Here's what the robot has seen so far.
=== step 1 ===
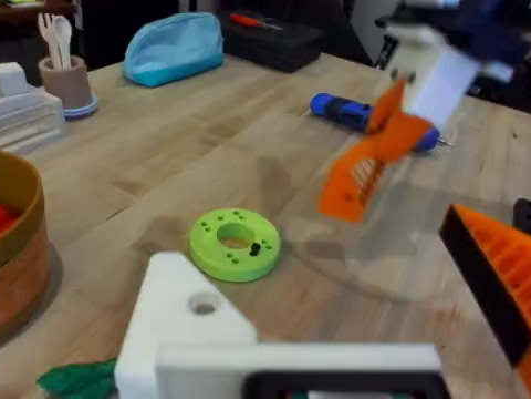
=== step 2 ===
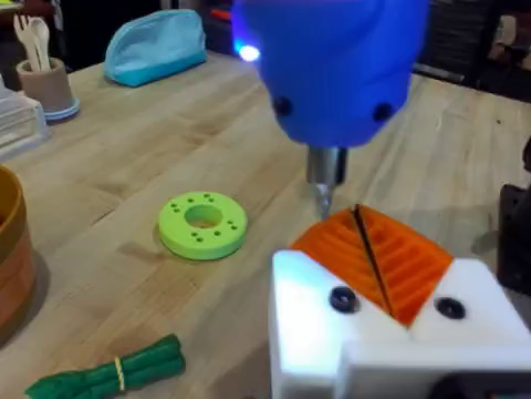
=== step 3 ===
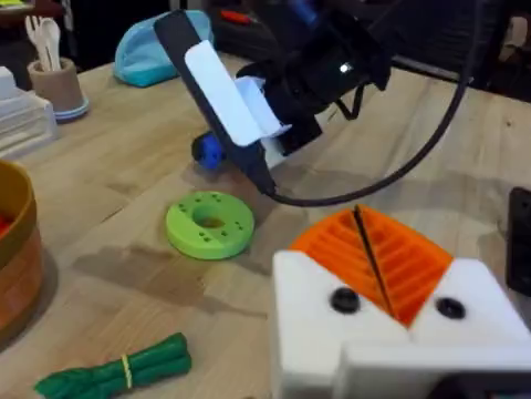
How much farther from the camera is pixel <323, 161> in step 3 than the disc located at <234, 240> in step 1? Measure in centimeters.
15.2 centimetres
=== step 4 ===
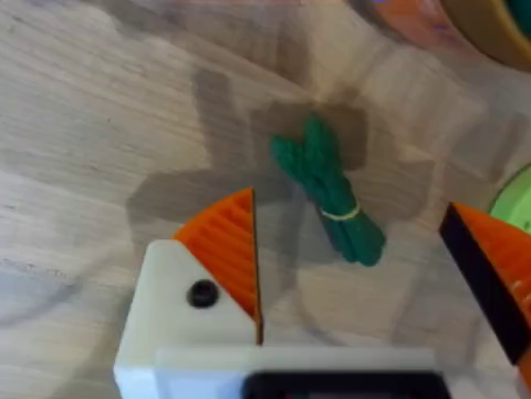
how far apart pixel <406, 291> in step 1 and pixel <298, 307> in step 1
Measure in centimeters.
11.3 centimetres
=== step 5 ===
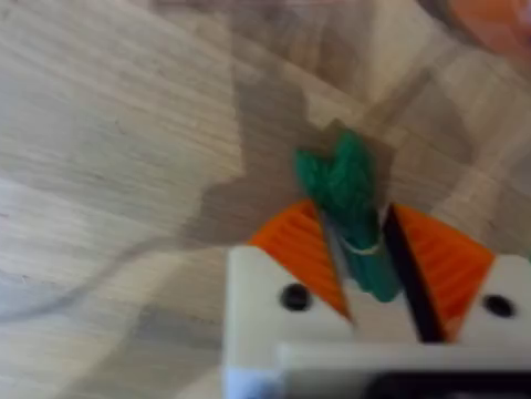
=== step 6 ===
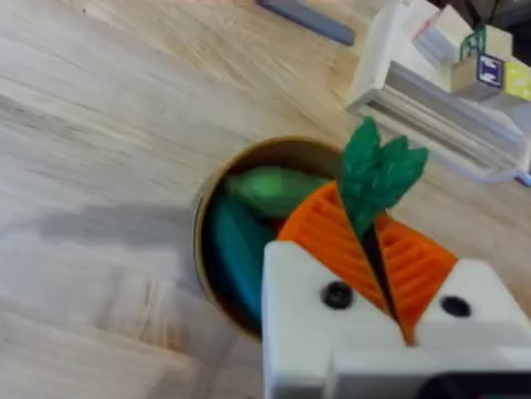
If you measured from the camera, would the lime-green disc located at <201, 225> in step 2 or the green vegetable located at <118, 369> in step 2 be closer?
the green vegetable
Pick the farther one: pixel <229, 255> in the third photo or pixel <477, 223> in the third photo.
pixel <477, 223> in the third photo
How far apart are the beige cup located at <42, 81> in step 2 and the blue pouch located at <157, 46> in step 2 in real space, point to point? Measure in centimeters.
23.3 centimetres
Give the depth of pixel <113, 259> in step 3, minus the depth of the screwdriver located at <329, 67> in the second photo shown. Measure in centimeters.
28.0 centimetres
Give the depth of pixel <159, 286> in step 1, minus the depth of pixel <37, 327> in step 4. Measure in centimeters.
-9.2 centimetres
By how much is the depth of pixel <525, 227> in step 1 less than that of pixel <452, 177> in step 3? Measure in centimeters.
9.0 centimetres
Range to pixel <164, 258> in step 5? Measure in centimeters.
19.4 centimetres
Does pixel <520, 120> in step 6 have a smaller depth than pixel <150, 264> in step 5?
no
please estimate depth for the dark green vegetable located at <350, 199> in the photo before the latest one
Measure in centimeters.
19.0 centimetres
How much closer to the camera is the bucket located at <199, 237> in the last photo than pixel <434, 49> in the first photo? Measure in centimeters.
4.6 centimetres
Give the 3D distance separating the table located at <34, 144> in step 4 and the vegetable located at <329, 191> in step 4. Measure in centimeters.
14.3 centimetres
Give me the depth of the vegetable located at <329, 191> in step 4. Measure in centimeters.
21.2 centimetres
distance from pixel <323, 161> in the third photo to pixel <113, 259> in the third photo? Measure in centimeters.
30.9 centimetres
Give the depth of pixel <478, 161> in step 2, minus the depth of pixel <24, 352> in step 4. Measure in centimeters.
39.1 centimetres
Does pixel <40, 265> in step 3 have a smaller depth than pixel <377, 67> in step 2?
no
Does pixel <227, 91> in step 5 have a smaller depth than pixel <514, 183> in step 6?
yes
